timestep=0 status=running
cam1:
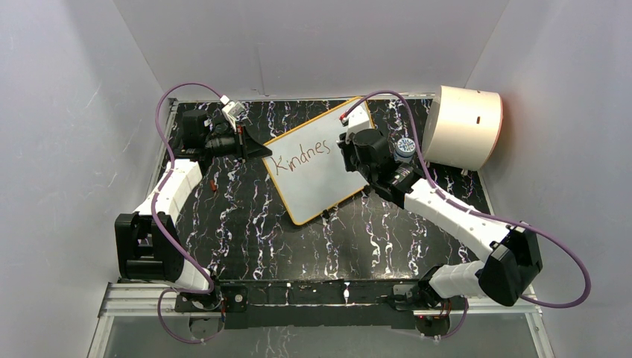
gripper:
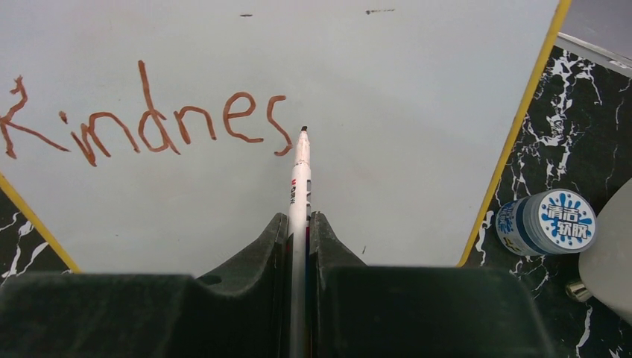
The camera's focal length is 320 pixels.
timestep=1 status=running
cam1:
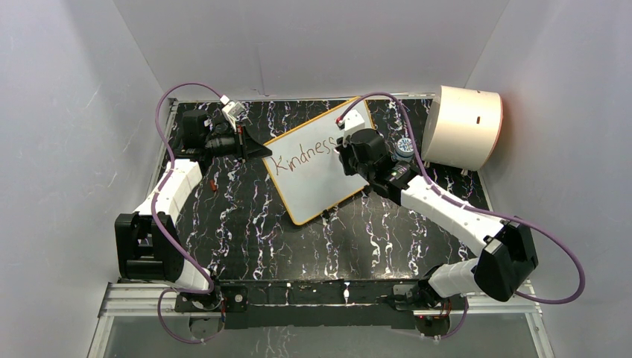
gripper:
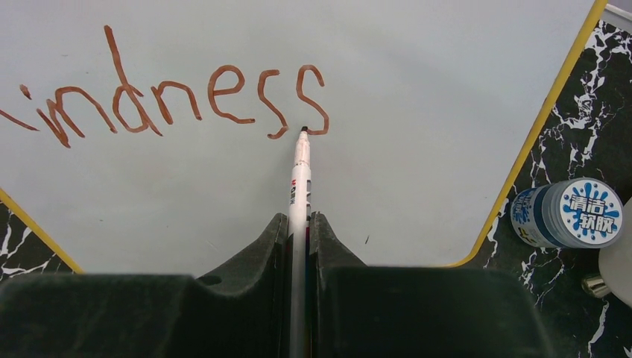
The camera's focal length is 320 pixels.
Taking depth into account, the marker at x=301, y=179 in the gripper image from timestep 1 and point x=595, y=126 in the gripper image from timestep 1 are forty-one centimetres apart.
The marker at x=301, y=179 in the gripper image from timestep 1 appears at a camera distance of sixteen centimetres.
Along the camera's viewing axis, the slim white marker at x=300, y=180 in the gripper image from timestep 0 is sixteen centimetres out.
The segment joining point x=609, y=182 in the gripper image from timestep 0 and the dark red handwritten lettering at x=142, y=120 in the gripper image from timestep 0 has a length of fifty-two centimetres.
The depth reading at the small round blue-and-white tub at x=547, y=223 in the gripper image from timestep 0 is thirty-one centimetres.
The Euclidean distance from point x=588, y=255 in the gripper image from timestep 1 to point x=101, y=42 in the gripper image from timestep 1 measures forty-seven centimetres.
